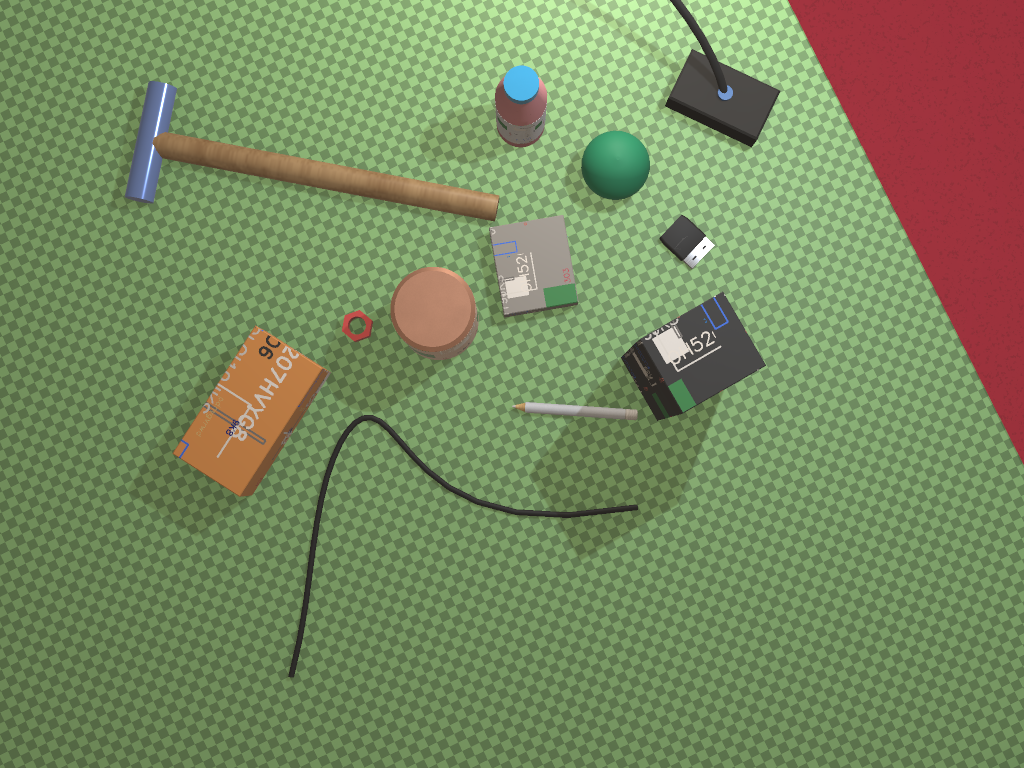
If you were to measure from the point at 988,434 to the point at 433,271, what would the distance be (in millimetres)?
542

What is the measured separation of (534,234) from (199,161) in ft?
1.05

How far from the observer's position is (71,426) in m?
1.35

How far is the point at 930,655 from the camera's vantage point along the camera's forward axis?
52.81 inches

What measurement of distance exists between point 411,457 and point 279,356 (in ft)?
0.51

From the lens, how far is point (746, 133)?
133.3 cm

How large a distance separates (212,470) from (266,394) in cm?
8.3

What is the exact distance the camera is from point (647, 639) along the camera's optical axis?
4.405 ft

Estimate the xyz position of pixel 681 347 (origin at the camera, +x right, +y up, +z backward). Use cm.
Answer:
(13.5, 2.9, -115.1)

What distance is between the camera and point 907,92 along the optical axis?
2313mm

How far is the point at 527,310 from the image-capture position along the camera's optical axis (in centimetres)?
133.4

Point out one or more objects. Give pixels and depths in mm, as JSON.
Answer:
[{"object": "can", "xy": [435, 313], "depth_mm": 1248}, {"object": "box", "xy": [692, 358], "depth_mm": 1151}]

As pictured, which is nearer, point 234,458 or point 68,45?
point 234,458

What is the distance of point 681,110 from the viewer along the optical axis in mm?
1355

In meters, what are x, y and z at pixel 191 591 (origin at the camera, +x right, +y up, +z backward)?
(-0.298, -0.193, -1.345)

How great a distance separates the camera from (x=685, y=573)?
4.415 feet

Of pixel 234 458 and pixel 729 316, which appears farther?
pixel 234 458

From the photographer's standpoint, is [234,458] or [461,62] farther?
[461,62]
